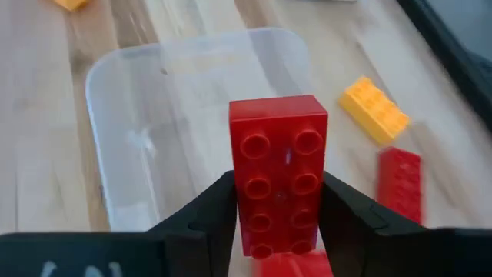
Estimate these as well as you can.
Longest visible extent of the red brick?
2.4 inches
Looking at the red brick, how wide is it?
1.2 inches
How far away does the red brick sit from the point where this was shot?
3.4 inches
